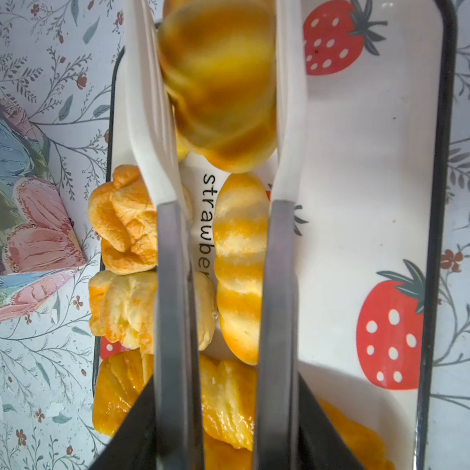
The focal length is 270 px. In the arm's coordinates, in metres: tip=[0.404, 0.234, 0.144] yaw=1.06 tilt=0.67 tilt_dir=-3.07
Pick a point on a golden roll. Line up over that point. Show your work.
Golden roll: pixel (220, 72)
Spot straight below the gripper: (224, 376)
Error right in the picture ≈ 0.003 m
Error up in the picture ≈ 0.098 m
Picture right, in the arm's axes = (cos(yaw), sin(yaw)) = (cos(1.06), sin(1.06)) = (0.489, 0.872)
Picture up, in the arm's axes = (-sin(yaw), cos(yaw)) = (-0.872, 0.489)
Move = error right · picture right + error up · picture up = 0.003 · (0.489, 0.872) + 0.098 · (-0.872, 0.489) = (-0.084, 0.051) m
Goal = tip + move = (0.404, 0.234) + (-0.084, 0.051) = (0.320, 0.285) m
Distance to move = √((-0.084)² + 0.051²) = 0.098 m
Lined up before moving (within 0.02 m)? 0.098 ≥ 0.02, so no
